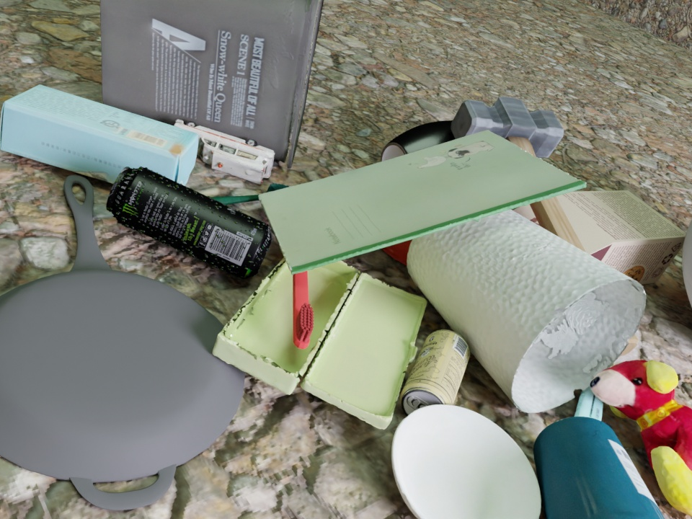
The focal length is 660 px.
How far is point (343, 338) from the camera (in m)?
0.52
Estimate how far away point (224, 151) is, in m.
0.70
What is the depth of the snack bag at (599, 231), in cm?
74.4
